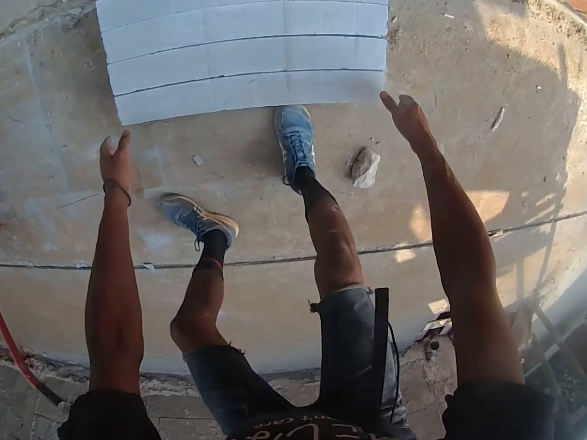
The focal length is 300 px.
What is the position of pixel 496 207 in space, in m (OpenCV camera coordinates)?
(0.962, -0.048, 1.160)

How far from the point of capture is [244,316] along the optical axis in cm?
148.1

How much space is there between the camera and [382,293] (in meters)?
0.465

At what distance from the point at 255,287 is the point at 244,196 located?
0.520m

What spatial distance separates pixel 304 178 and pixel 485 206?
3.026ft

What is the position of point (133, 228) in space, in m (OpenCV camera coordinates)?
(-0.589, 0.035, 0.985)

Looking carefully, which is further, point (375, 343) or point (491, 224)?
point (491, 224)

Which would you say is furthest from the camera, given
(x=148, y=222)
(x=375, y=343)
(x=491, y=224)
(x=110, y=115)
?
(x=491, y=224)

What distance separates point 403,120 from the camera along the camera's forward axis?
1.569 ft

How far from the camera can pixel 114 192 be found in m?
0.402

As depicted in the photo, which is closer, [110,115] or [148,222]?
[110,115]

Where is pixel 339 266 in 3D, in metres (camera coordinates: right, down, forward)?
(0.080, 0.082, 0.511)

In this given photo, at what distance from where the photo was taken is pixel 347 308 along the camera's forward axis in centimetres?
48.5

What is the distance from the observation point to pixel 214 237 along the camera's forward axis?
907mm

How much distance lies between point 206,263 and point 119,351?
0.552 meters

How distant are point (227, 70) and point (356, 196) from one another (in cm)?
66.1

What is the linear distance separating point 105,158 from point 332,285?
1.470 ft

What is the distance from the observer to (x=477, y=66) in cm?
75.6

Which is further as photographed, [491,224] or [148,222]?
[491,224]

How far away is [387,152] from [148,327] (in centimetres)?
190.9

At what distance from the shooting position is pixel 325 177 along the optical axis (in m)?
0.977

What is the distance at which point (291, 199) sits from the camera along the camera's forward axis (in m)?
1.006

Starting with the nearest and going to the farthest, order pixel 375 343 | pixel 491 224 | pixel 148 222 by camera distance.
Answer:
pixel 375 343 → pixel 148 222 → pixel 491 224
